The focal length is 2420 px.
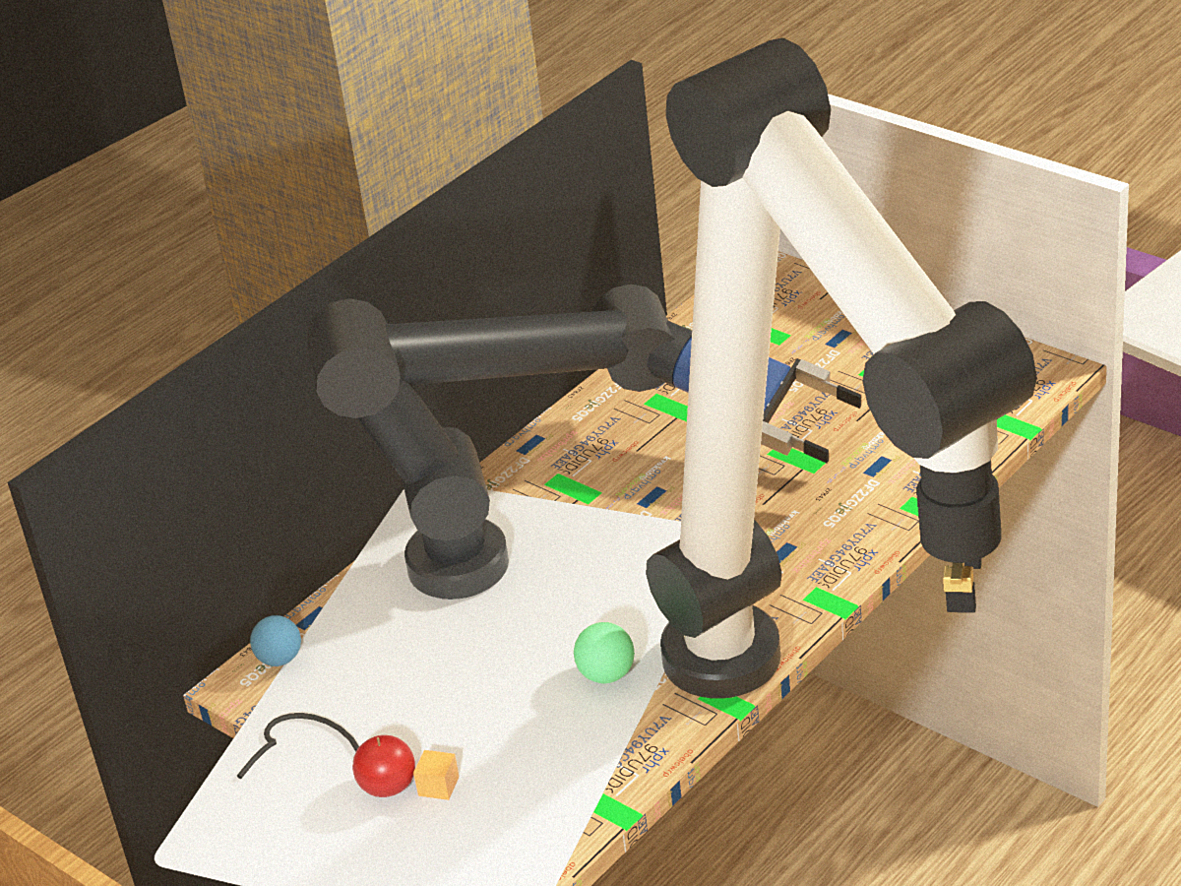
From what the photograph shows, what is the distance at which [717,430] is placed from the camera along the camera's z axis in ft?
7.778

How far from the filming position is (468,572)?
276.4cm

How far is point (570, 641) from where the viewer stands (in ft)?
8.876

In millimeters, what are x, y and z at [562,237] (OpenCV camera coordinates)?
(-38, -280, 3295)

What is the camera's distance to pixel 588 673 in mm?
2616

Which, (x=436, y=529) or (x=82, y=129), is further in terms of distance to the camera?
(x=82, y=129)

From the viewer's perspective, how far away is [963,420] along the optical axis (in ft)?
6.566

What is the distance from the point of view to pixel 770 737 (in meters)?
3.656

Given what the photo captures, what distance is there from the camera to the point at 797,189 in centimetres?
207.0

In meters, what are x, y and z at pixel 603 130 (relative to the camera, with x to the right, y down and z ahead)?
(0.018, -0.425, 3.288)

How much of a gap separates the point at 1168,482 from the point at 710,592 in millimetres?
1737

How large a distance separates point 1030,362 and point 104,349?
9.730 ft

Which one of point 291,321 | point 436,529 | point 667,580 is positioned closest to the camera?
point 667,580

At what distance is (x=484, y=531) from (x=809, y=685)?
1.062 m

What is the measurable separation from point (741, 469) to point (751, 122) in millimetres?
453

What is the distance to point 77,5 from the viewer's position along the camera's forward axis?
5.130m

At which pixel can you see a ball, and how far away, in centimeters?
[603,653], 260.2 centimeters

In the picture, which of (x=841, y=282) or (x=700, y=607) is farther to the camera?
(x=700, y=607)
